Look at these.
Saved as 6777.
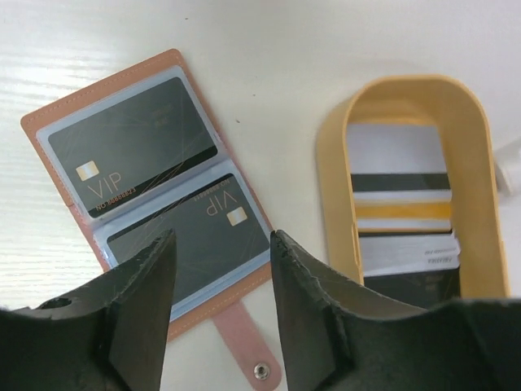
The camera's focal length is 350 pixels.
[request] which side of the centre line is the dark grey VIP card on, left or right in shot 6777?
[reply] Left.
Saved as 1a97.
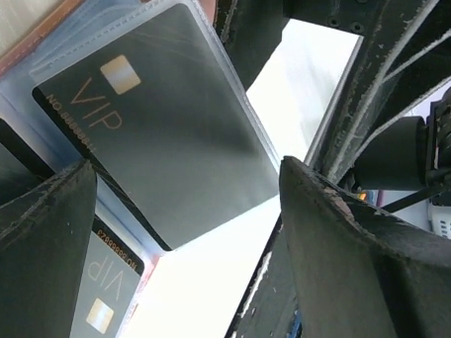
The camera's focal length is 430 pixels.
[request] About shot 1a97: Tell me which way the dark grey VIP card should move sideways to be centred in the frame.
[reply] Right.
